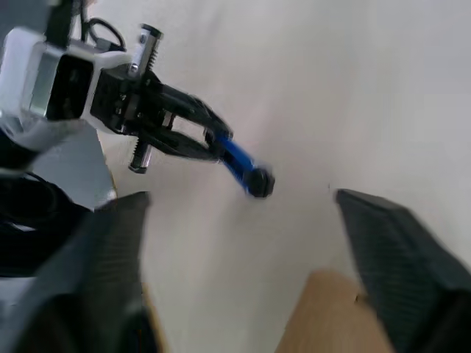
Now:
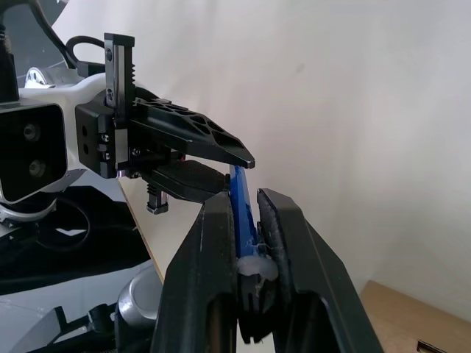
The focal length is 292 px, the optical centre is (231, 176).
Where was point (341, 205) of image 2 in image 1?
[302, 196]
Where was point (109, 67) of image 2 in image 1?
[139, 47]
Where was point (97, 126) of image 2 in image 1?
[119, 86]
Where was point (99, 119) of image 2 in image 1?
[123, 82]
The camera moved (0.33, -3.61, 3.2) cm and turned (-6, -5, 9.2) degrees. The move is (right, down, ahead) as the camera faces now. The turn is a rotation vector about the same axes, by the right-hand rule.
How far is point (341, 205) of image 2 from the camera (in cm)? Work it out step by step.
Same point in image 1: (302, 196)
Lens distortion: small
Without the rotation = (302, 196) rotated by (6, 5, -9.2) degrees = (329, 152)
Shift in y = 152 - 205 = -53 px
Pixels from centre = 152 - 176 = -24 px
Depth = (focal length × move down - pixels from centre × move ahead) / shift = (292 × (-3.61) - (-24) × 3.2) / (-53) = (-1054.12 - (-76.8)) / (-53) = -977.32 / (-53) = 18.4 cm
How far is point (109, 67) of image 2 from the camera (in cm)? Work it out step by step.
Same point in image 1: (139, 47)
Lens distortion: small
Without the rotation = (139, 47) rotated by (6, 5, -9.2) degrees = (140, 28)
Shift in y = 28 - 67 = -39 px
Pixels from centre = 28 - 176 = -148 px
Depth = (focal length × move down - pixels from centre × move ahead) / shift = (292 × (-3.61) - (-148) × 3.2) / (-39) = (-1054.12 - (-473.6)) / (-39) = -580.52 / (-39) = 14.9 cm
